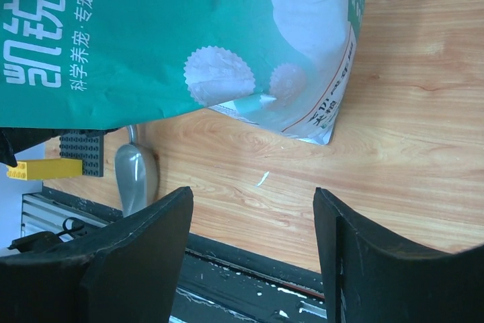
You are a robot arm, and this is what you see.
Prompt: In which direction and by how much should the end effector translate sideways to align with the pouch near (146, 60) in centimetres?
Response: left: 5

Prompt: How far in front of the tool tip does the pouch near (146, 60) sit along the tool axis, ignoring sideways offset in centimetres? Number only.
Response: 5

